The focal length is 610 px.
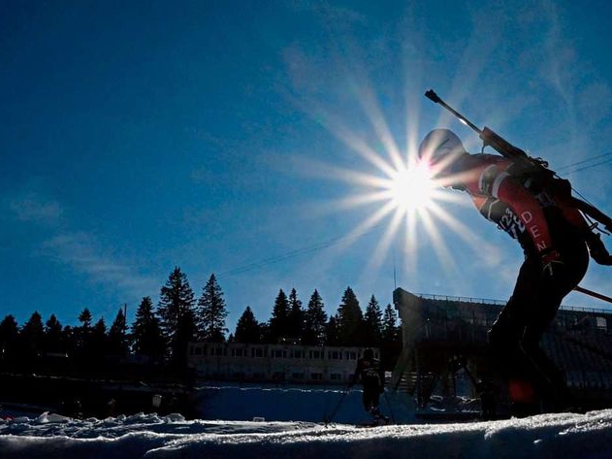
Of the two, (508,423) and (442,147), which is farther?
(442,147)

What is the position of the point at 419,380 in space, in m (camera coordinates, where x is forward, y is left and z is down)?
(30.61, -5.79, 7.71)

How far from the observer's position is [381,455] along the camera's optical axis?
5.84ft

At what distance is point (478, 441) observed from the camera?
1736 mm

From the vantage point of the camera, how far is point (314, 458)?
1.83 m

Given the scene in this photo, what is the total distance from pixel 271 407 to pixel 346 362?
29262 millimetres

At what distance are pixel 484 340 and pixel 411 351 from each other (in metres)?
3.80

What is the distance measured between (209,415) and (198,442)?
79.2 feet

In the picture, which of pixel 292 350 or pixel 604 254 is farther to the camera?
pixel 292 350

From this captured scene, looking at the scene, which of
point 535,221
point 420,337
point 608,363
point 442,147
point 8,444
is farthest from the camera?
point 608,363

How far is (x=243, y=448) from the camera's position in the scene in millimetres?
1941

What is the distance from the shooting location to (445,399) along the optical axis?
3268 cm

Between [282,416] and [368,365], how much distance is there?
12100 millimetres

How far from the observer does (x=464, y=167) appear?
16.3ft

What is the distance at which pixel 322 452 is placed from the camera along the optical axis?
1843 mm

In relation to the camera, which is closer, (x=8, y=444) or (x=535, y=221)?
(x=8, y=444)

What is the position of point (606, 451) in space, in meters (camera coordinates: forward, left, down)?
(1.50, -0.76, 0.56)

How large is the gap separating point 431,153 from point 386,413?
1872 cm

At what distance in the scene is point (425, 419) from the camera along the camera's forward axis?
22.2 meters

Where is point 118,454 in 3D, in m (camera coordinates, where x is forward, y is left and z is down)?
(2.12, 0.64, 0.77)

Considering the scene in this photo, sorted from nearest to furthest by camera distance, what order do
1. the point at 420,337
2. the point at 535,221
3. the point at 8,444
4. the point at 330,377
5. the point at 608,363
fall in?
1. the point at 8,444
2. the point at 535,221
3. the point at 420,337
4. the point at 608,363
5. the point at 330,377

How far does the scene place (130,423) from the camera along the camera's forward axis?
18.1ft

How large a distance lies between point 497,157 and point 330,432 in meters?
3.19
